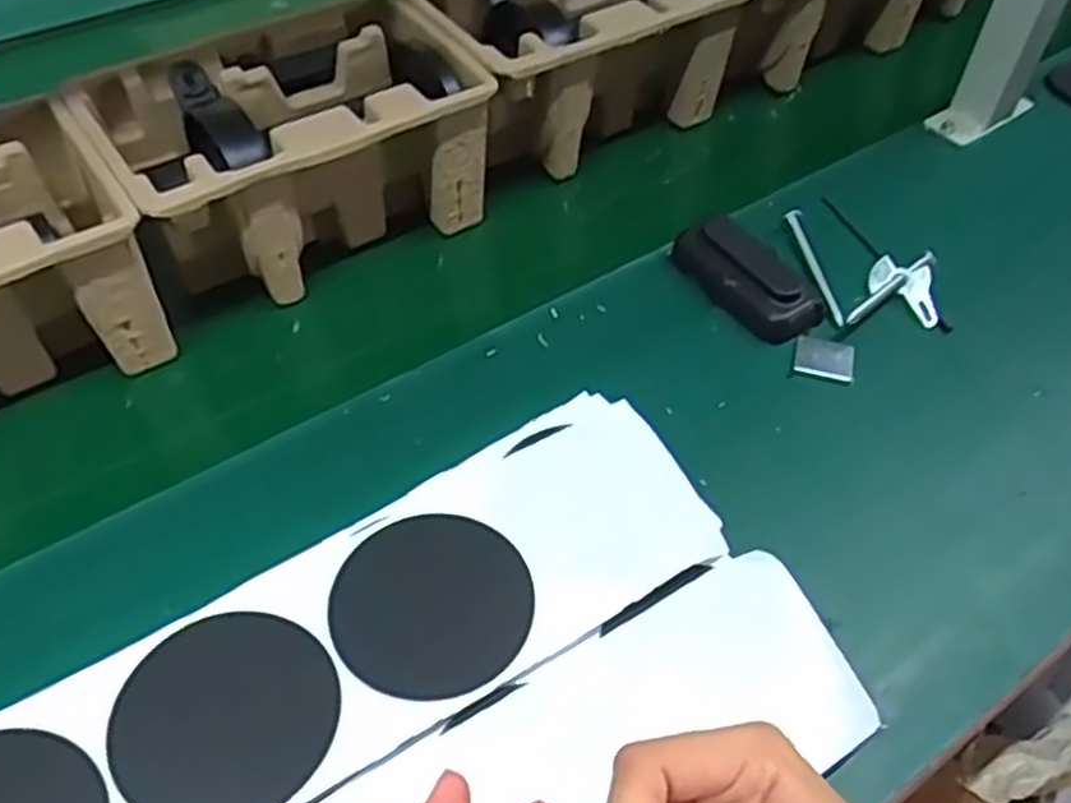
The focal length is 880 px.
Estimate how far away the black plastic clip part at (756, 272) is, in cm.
58.6
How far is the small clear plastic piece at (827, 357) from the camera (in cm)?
55.9
